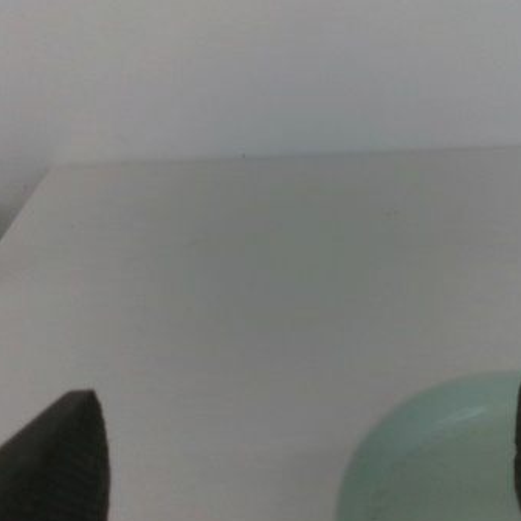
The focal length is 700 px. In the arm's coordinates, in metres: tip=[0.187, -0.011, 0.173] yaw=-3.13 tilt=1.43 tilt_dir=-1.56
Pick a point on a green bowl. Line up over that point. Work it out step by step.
Green bowl: pixel (479, 469)
Spot straight below the gripper: below the image
Gap right in the image: about 0.079 m
Gap up in the image: about 0.136 m
Image right, in the arm's axes = (cos(yaw), sin(yaw)) = (cos(-3.13), sin(-3.13)) = (-1.000, -0.012)
Image up, in the arm's axes = (-sin(yaw), cos(yaw)) = (0.012, -1.000)
Move = gap right * image right + gap up * image up = 0.079 * (-1.000, -0.012) + 0.136 * (0.012, -1.000) = (-0.077, -0.137) m
New position = tip + move = (0.187, -0.011) + (-0.077, -0.137) = (0.110, -0.148) m
Distance to move = sqrt((-0.077)^2 + (-0.137)^2) = 0.157 m
Lined up before the move (within 0.02 m)? 0.157 >= 0.02, so no
